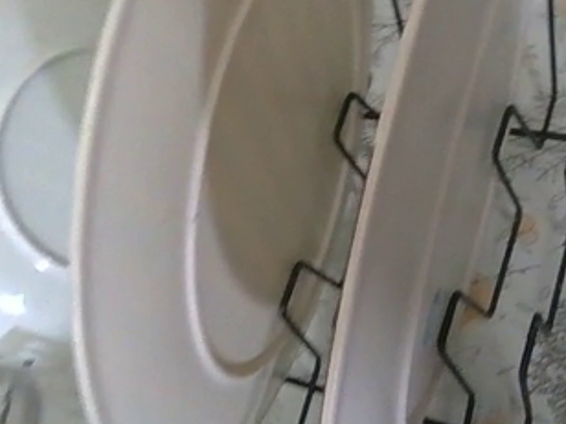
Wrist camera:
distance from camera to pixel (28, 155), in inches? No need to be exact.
Maybe 13 inches.
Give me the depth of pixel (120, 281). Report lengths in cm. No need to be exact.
Close to 18 centimeters.
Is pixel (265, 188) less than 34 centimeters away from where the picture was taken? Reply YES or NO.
YES.
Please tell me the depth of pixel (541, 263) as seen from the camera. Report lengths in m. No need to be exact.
That's 0.35 meters.
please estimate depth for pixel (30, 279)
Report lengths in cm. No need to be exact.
About 33 centimeters.
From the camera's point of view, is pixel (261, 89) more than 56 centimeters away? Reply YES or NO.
NO.
